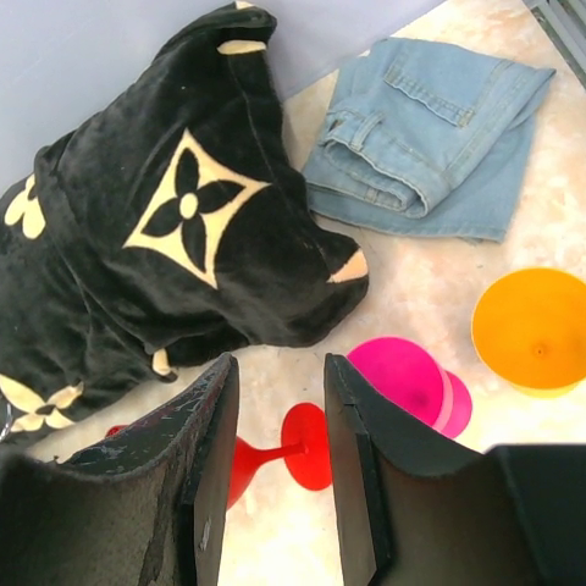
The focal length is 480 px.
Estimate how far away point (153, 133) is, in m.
0.48
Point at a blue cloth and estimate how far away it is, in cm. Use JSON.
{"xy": [430, 121], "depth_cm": 54.3}
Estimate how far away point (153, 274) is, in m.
0.48
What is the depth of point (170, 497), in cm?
6.3
